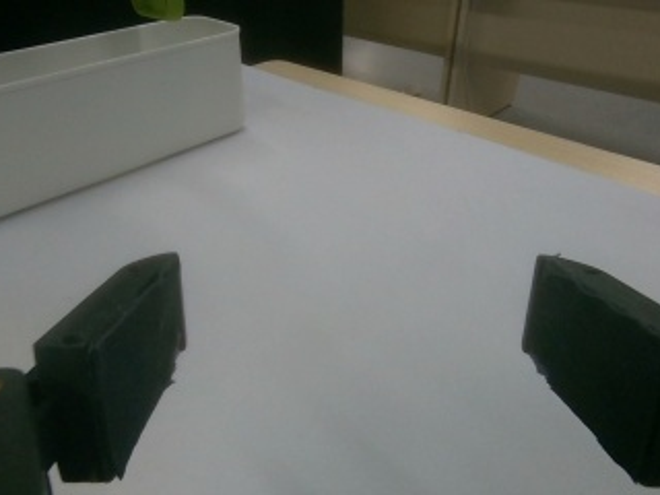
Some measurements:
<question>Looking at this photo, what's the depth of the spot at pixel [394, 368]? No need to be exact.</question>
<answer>0.23 m.</answer>
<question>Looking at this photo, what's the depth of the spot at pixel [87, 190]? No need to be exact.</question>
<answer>0.37 m.</answer>
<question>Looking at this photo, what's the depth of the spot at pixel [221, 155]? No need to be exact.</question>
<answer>0.41 m.</answer>
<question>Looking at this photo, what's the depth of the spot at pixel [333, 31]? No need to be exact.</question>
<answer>1.32 m.</answer>
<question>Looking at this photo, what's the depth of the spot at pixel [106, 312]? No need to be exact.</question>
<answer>0.07 m.</answer>
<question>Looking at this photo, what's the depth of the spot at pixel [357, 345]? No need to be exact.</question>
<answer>0.24 m.</answer>
